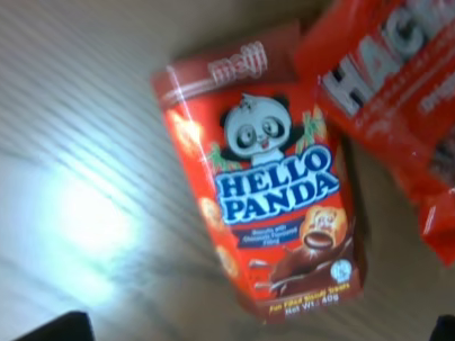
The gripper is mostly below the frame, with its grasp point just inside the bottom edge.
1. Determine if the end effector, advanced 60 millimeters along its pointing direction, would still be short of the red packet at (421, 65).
Yes
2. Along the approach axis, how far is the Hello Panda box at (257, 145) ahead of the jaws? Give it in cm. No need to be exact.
Roughly 9 centimeters
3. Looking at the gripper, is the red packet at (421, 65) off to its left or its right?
Right
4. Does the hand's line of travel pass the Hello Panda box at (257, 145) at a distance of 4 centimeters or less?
Yes
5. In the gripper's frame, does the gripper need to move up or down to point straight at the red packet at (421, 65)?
Up
